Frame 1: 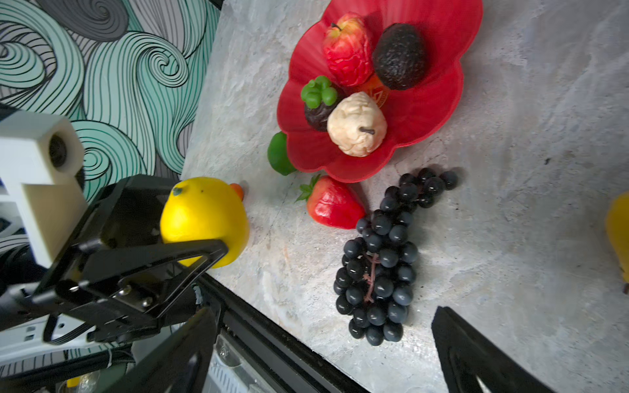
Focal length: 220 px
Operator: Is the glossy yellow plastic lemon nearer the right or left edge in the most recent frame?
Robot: left
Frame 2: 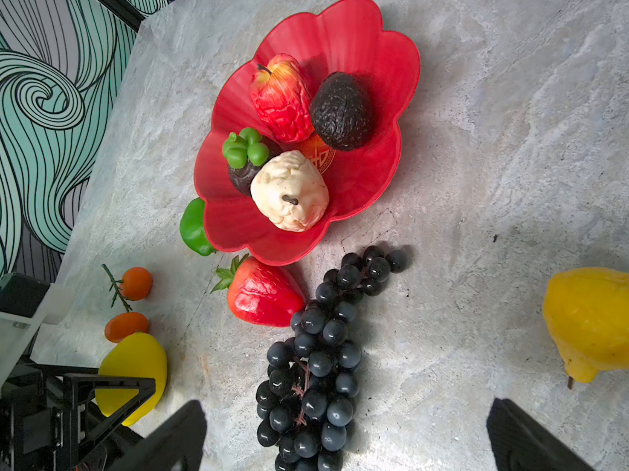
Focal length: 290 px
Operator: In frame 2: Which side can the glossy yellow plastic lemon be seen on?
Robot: left
